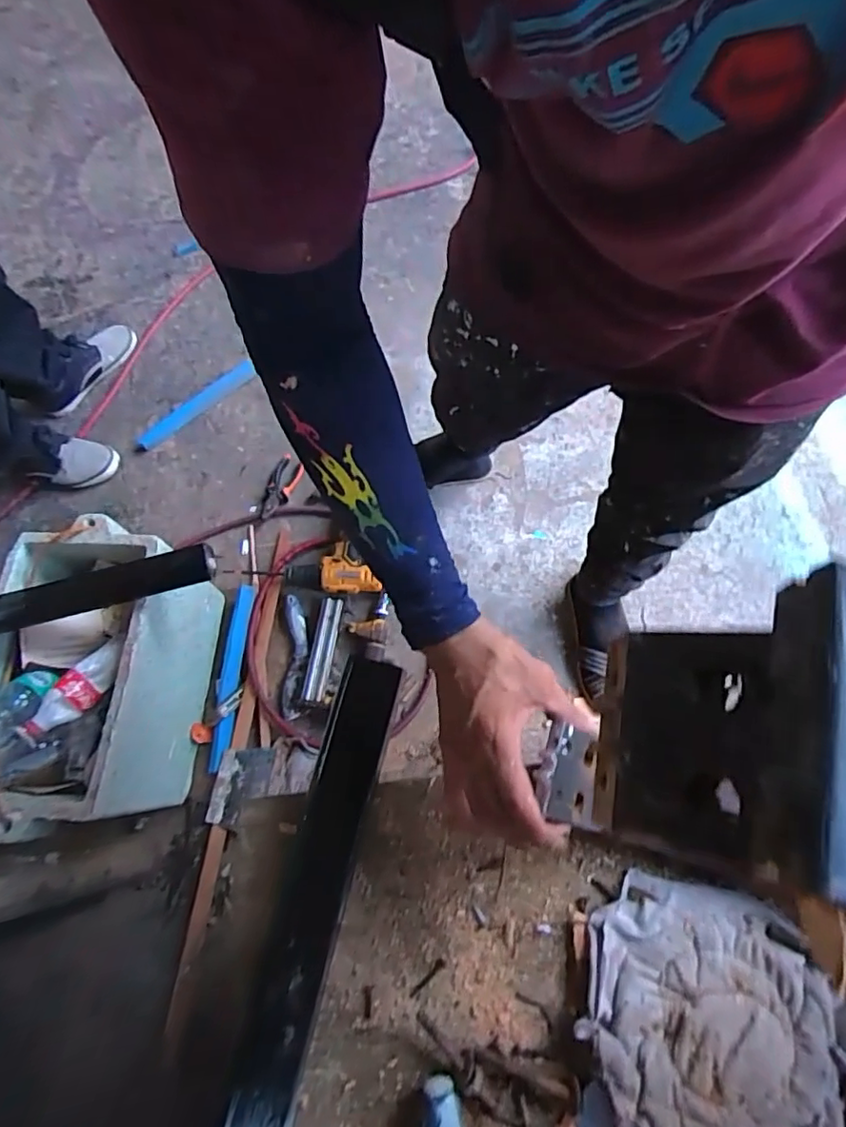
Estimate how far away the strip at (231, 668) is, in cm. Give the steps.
Opposite edges: (244, 584), (213, 775)
Physical size parallel to the image plane ≈ 36.4 cm
Size in the image = sqrt((244 - 213)^2 + (775 - 584)^2) = 193 px
Focal length ≈ 580 px
Depth = focal length * physical size / size in the image = 580 * 36.4 / 193 = 109.4 cm
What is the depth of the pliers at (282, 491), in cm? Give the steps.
Opposite edges: (291, 459), (260, 519)
Physical size parallel to the image plane ≈ 14.3 cm
Size in the image = sqrt((291 - 260)^2 + (519 - 459)^2) = 68 px
Depth = focal length * physical size / size in the image = 580 * 14.3 / 68 = 122.0 cm
